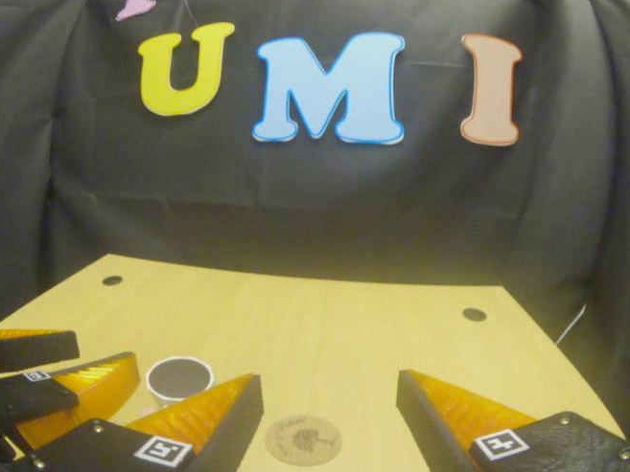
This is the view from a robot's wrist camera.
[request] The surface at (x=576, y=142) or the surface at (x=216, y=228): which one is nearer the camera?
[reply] That's the surface at (x=576, y=142).
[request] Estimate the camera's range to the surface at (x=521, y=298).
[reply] Maybe 65.9 centimetres.
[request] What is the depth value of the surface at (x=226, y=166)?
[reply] Depth: 74.6 centimetres.
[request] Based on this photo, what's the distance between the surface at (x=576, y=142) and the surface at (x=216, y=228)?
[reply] Close to 96.7 centimetres.
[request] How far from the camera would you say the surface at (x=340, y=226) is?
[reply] Roughly 73.3 centimetres.
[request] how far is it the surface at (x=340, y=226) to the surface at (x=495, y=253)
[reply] That's roughly 39.6 centimetres.
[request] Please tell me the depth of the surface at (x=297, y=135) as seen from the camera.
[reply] Around 68.5 centimetres.
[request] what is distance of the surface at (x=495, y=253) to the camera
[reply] 66.9 centimetres, roughly.
